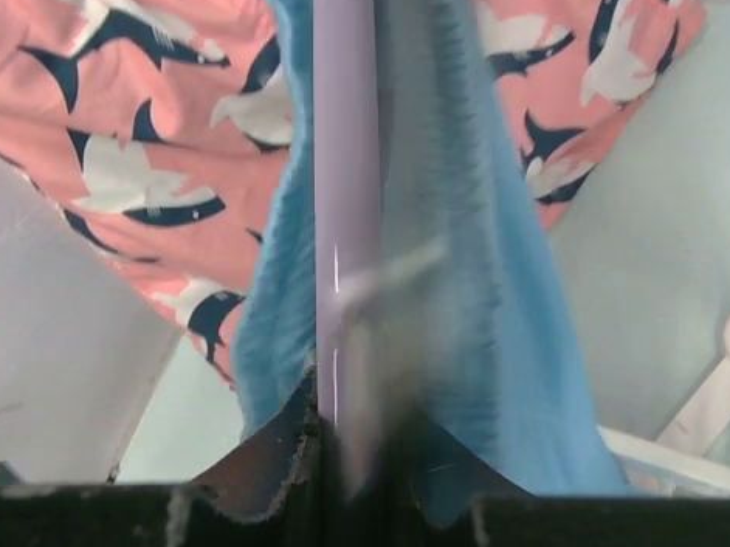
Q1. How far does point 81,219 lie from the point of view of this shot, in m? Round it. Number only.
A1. 0.47

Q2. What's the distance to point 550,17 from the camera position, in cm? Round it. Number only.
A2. 53

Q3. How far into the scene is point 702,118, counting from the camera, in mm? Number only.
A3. 542

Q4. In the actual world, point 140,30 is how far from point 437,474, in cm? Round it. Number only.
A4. 37

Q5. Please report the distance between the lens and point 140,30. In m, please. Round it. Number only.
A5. 0.38

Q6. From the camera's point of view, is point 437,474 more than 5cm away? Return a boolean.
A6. true

